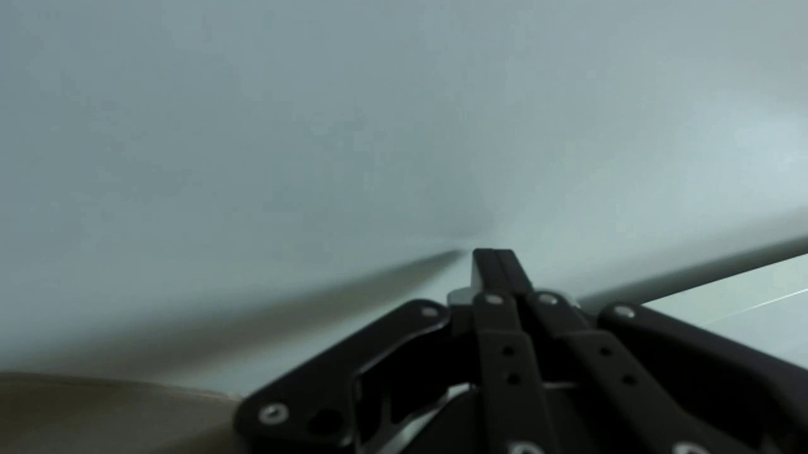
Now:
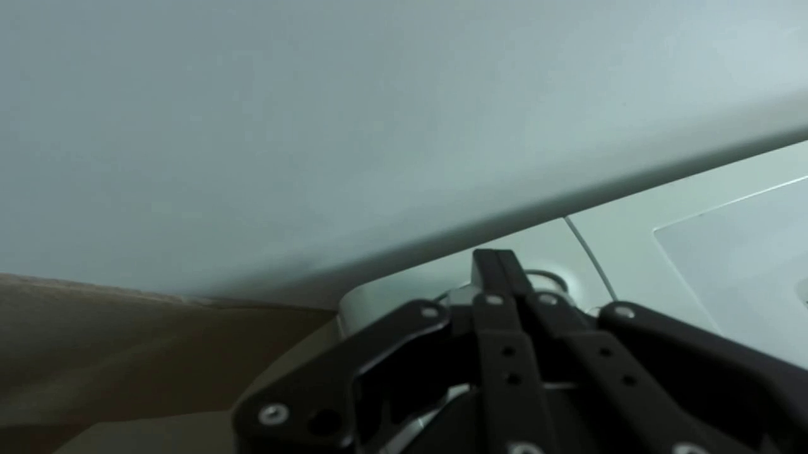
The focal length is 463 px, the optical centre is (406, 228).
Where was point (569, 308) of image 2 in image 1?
on the gripper
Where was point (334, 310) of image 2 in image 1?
hidden
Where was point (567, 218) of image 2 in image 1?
hidden
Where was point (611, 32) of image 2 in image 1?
[609, 187]
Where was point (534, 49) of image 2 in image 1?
[544, 203]
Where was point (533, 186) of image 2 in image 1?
hidden
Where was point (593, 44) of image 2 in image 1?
[593, 196]
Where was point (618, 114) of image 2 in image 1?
[618, 240]
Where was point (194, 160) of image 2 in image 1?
[262, 293]
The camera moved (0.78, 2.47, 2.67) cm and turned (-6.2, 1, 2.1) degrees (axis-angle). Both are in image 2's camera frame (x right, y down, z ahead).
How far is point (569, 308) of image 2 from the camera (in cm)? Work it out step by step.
Match in image 1: it moves with the camera, so can't triangulate
Depth by eye ≈ 12.4 cm
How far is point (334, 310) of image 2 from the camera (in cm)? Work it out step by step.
Match in image 1: hidden, so can't triangulate
Depth by eye ≈ 24.1 cm
